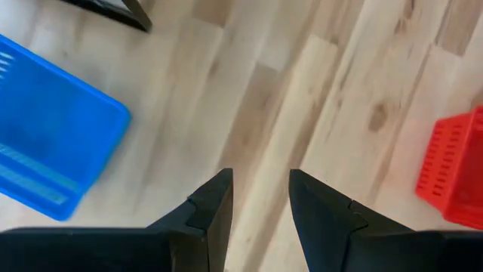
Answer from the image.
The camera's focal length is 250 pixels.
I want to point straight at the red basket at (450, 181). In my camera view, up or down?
down

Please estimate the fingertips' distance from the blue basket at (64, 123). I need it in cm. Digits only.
24.9

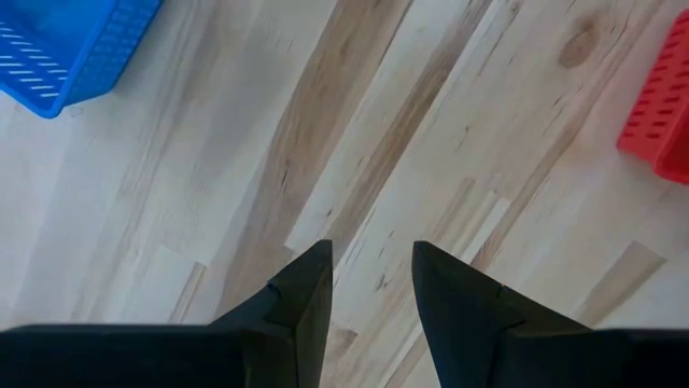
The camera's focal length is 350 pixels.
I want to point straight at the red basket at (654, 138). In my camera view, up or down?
up

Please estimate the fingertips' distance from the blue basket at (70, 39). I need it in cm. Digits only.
27.3

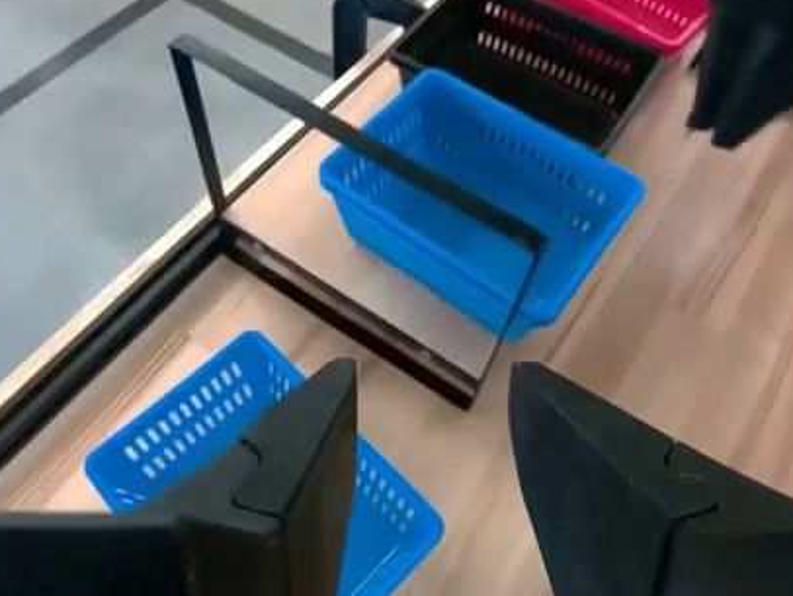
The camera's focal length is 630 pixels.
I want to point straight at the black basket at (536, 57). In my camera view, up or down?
up

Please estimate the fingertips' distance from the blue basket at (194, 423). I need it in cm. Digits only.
29.2

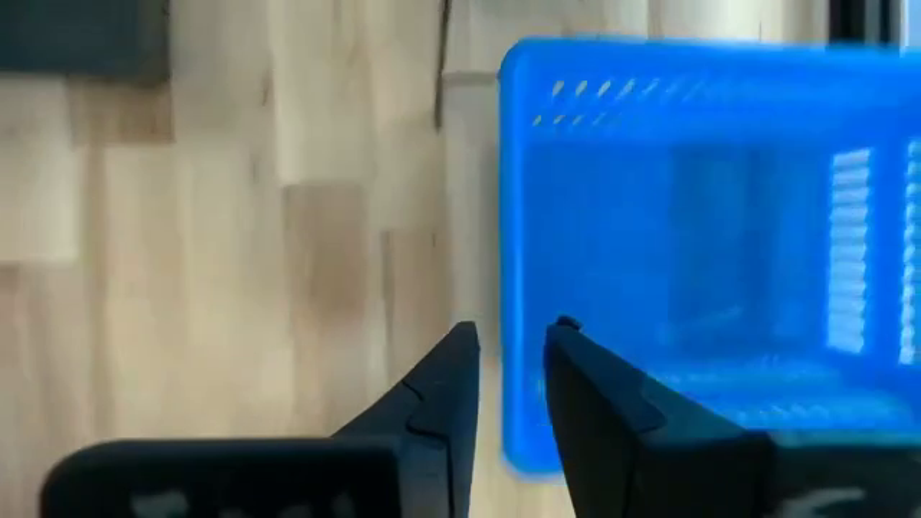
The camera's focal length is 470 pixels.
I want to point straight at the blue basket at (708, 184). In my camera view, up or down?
up

